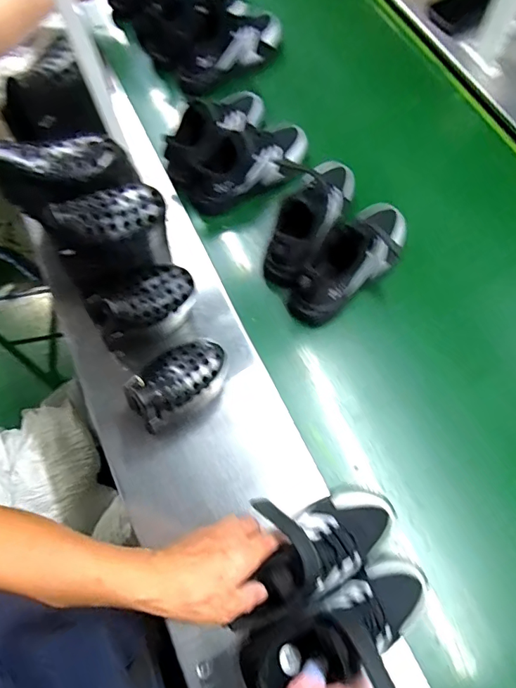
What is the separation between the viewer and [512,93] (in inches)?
30.81

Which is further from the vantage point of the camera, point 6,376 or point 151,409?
point 6,376

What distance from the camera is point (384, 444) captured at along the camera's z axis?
608 mm

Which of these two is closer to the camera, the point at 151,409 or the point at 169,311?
the point at 151,409

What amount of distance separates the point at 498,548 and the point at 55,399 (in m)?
1.02

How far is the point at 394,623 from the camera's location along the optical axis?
47.9cm

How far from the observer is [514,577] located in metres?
0.58

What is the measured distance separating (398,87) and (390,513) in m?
0.81

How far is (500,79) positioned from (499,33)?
7.2cm

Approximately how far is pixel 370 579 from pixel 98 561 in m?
0.29

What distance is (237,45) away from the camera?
800 mm

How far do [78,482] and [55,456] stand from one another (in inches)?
3.44

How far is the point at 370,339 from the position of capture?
649 millimetres

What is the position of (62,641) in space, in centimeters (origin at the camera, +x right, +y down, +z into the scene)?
(-14.2, 21.5, 32.6)

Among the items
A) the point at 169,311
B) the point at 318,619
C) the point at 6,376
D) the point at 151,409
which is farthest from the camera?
the point at 6,376

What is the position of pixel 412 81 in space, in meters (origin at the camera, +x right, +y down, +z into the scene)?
(0.303, -0.514, 0.884)

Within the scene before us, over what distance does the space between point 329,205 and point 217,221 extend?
189 mm

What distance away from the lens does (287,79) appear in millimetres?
881

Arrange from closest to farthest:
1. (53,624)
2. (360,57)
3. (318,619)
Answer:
(53,624) → (318,619) → (360,57)

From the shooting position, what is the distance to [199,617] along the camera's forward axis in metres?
0.39

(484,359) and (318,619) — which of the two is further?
(484,359)

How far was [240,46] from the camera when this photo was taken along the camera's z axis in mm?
802

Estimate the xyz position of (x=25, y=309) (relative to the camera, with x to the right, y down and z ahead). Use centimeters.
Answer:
(-76.3, -11.4, 147.7)
